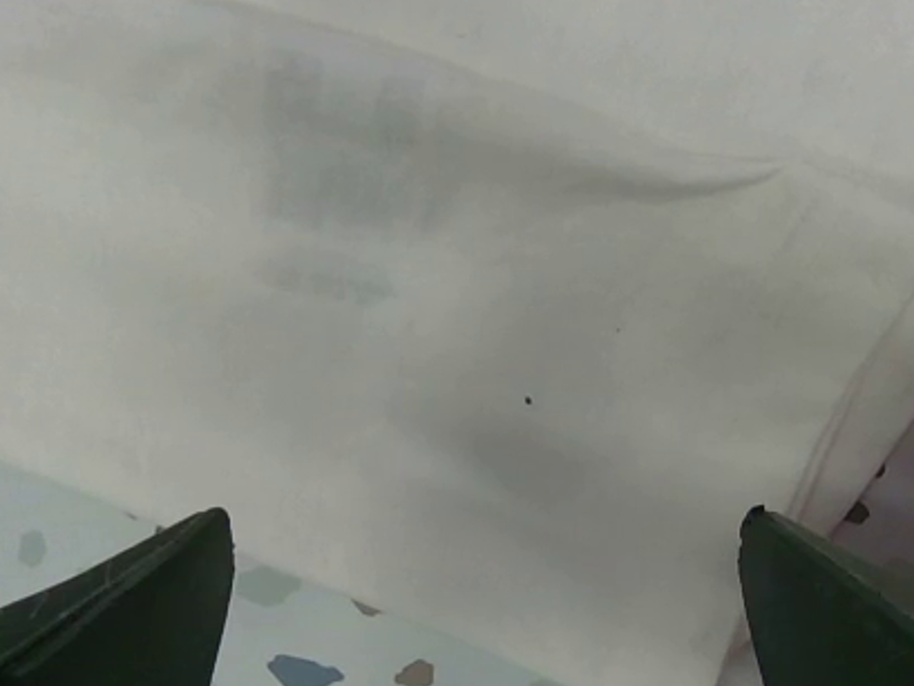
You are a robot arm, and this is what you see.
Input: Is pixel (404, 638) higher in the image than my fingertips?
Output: No.
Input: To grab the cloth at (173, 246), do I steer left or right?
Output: That's left.
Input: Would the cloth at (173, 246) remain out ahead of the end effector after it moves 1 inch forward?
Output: Yes
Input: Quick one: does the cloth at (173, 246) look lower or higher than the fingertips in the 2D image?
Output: In the 2D image, the cloth at (173, 246) appears higher than the fingertips.
